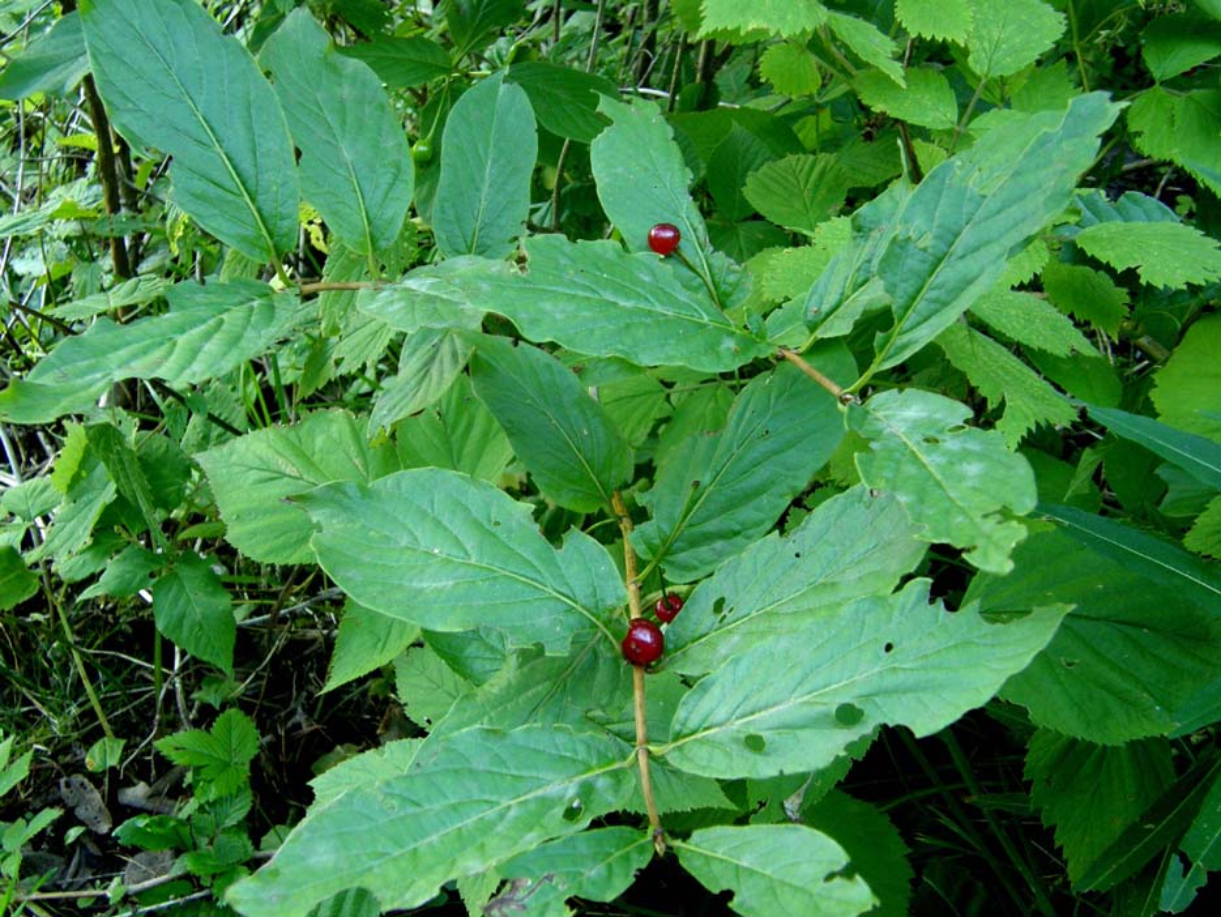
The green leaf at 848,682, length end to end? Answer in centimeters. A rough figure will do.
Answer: close to 10 cm
